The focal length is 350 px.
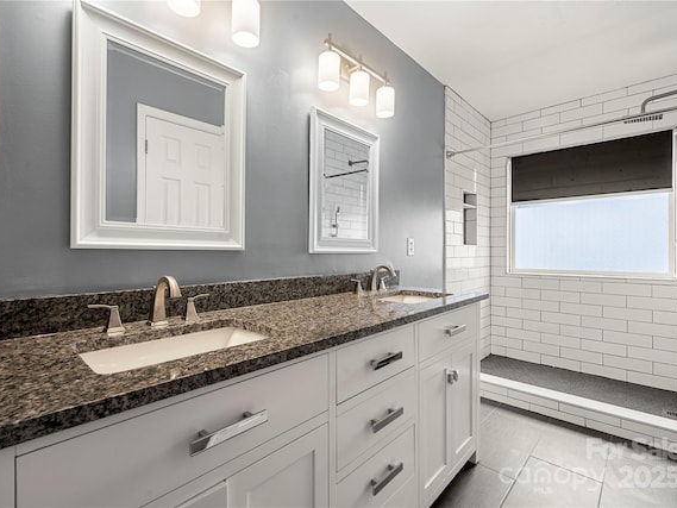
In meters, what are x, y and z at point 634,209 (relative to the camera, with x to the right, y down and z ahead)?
(2.40, -0.36, 2.89)

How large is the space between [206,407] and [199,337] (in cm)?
44

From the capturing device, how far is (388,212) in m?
2.22

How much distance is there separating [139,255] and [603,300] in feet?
11.3

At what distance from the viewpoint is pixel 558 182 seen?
3.21 m

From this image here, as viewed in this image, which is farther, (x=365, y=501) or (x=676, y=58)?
(x=676, y=58)

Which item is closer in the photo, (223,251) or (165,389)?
(165,389)

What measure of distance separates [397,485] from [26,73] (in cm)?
169

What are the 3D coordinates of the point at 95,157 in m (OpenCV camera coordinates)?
(-0.72, -0.29, 1.01)

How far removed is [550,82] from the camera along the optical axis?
278cm

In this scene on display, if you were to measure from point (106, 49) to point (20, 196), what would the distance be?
51 centimetres

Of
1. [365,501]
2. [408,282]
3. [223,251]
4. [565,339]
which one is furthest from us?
[565,339]

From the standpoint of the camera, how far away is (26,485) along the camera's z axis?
470mm

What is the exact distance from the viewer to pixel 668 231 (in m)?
2.74

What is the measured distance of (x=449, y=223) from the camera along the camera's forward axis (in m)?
2.86

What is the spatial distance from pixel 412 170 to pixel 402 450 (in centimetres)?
178

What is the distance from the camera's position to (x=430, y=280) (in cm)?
265

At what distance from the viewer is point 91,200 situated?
100cm

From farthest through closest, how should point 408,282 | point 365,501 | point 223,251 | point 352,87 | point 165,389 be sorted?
1. point 408,282
2. point 352,87
3. point 223,251
4. point 365,501
5. point 165,389

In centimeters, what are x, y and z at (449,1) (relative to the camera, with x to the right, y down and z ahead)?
(59, -135, 188)

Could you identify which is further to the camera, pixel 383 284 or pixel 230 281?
pixel 383 284

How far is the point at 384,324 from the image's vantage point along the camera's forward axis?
3.67 ft

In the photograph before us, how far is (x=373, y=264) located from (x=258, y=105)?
1094 mm
